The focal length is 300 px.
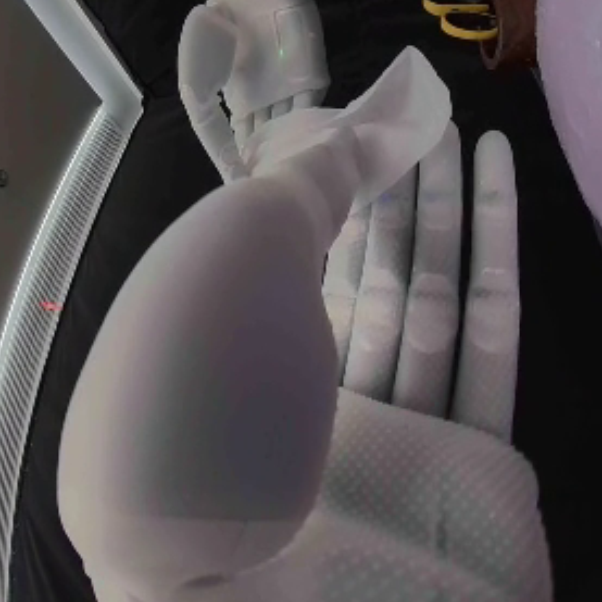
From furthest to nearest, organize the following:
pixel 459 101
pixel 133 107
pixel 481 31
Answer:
pixel 133 107 > pixel 459 101 > pixel 481 31

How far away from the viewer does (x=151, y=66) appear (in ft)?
4.02

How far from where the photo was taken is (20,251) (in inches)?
36.17

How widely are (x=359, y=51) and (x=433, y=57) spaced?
0.25 m

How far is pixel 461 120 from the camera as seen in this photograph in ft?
2.08

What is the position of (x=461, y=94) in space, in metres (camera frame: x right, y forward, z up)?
(0.446, 0.651, 0.427)

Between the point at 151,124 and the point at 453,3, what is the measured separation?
1.51 metres

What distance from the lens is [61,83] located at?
36.29 inches

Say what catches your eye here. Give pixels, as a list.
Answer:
- mask [392,135]

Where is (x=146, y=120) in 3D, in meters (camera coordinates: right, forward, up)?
(-0.839, 1.337, 0.765)

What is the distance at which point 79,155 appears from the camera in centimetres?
110.9

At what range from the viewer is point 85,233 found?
1223 mm

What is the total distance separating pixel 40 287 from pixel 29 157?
18.78 inches

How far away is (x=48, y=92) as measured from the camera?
2.871 feet

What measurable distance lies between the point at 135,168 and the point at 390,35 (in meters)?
1.21

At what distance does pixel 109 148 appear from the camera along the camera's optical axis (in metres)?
1.27

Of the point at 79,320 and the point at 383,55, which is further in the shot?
the point at 79,320

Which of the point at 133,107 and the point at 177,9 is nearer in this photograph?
the point at 177,9
